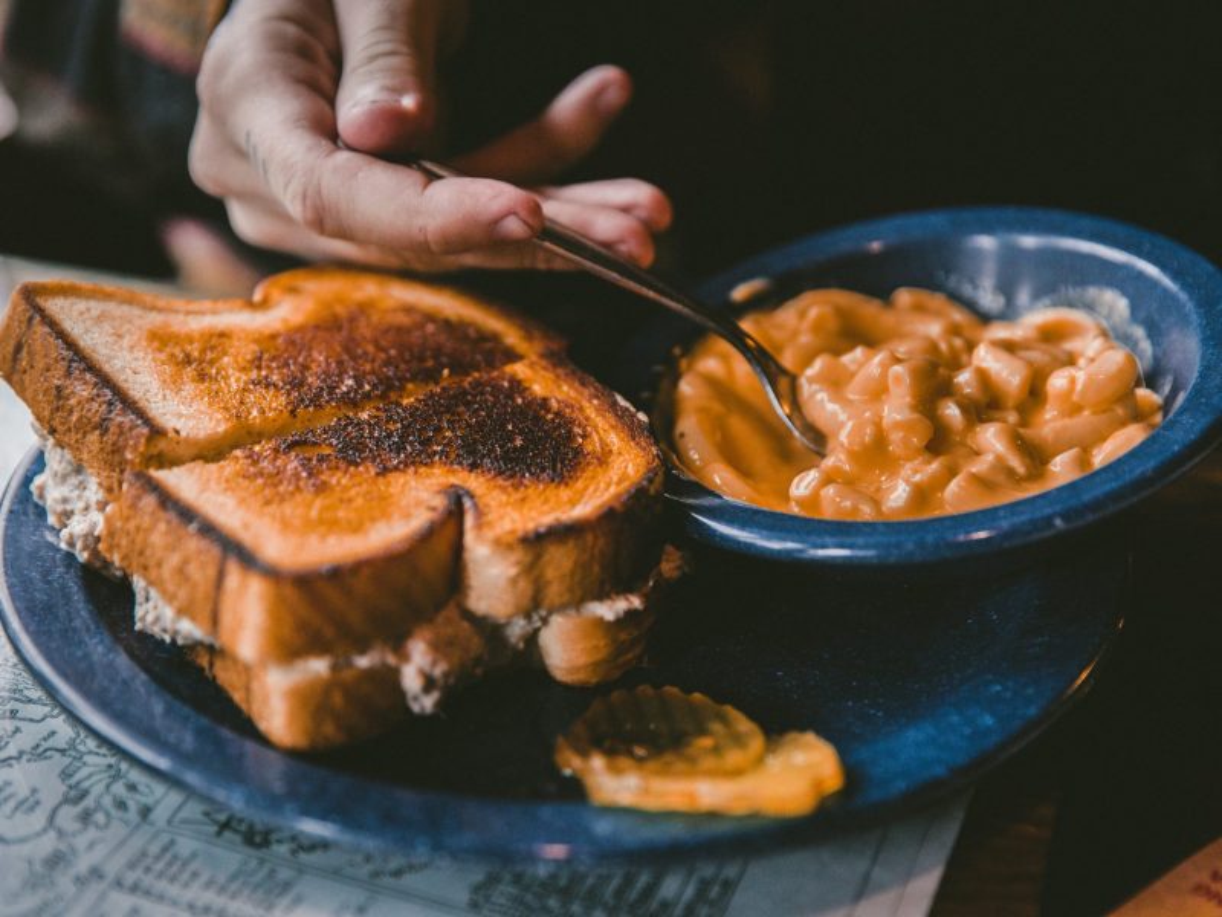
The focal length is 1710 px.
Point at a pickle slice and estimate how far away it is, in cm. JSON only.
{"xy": [733, 793], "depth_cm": 28.0}
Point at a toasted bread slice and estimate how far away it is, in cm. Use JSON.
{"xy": [400, 514], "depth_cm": 31.8}
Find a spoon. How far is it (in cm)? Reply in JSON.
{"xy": [675, 303], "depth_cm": 37.5}
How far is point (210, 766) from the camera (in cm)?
29.1
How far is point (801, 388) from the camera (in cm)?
37.2
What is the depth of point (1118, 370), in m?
0.342
